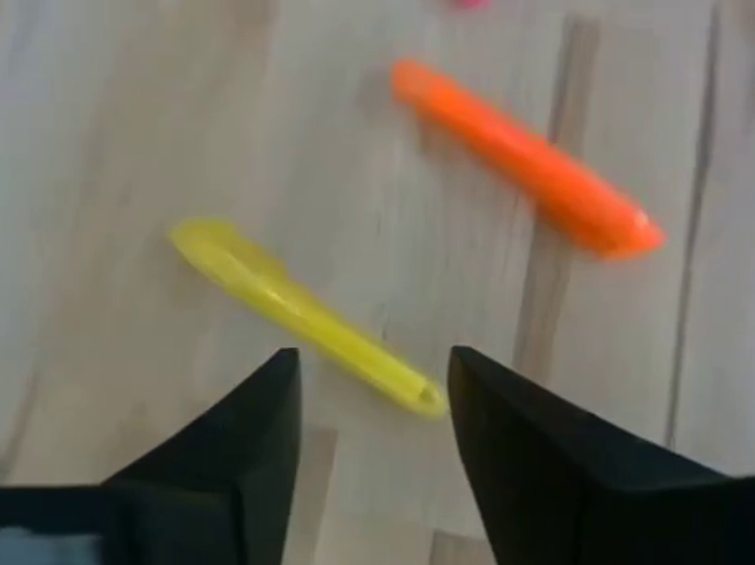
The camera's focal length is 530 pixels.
> How much should the hand move up or down, in its own frame, to line up with the orange marker near (522, 156) (centimetres)? Reply in plain English.
In the end effector frame, the vertical misalignment between the approach axis and the orange marker near (522, 156) is 3.8 cm up.
> Estimate how far the short yellow marker near (305, 329) sits to the left or right of the gripper tips. I need it in centimetres. Reply in plain English.
For the fingers to line up with the short yellow marker near (305, 329), the hand should shift 1.9 cm left.
> Distance from the jaw tips to the orange marker near (522, 156) along the approach axis (centimetres)? Reply in plain English.
The gripper's remaining advance to be level with the orange marker near (522, 156) is 4.9 cm.
> How far to the side of the end effector does the orange marker near (522, 156) lie (centimetres)? Reply in plain English.
The side-to-side move that centers the gripper on the orange marker near (522, 156) is 4.0 cm right.
